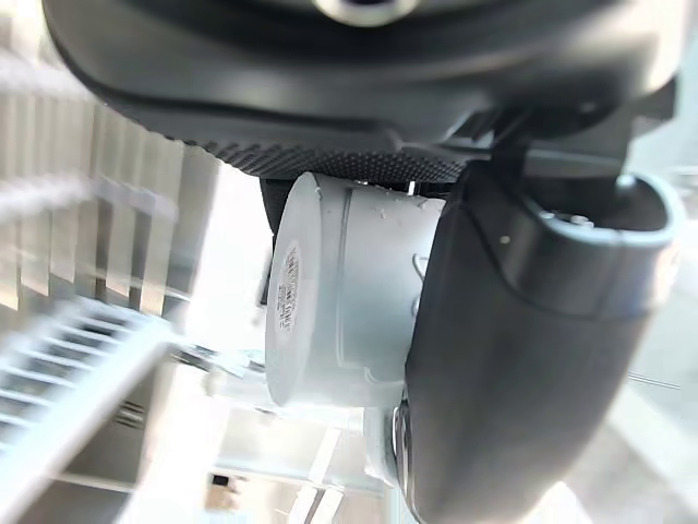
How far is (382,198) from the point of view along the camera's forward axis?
0.254 feet

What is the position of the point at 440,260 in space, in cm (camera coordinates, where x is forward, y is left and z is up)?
(5.9, -1.3, 0.3)

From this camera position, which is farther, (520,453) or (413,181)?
(413,181)

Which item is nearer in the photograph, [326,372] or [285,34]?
[285,34]

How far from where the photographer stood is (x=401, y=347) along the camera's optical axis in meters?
0.069

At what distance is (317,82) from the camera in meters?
0.042

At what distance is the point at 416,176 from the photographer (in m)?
0.080

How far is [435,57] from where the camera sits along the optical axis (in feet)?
0.130

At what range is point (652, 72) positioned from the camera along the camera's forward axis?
4.1 centimetres

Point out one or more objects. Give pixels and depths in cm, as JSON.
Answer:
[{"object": "cup", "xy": [338, 295], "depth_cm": 6.8}]

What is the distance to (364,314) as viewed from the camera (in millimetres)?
69

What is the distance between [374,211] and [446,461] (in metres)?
0.054

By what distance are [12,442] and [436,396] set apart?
303 millimetres

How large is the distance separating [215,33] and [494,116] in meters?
0.037

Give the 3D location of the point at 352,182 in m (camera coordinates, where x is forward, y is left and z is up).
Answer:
(0.078, 0.003, 0.022)

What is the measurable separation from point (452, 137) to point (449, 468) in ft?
0.197

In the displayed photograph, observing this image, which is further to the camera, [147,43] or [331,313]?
[331,313]

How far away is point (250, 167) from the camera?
0.256 ft
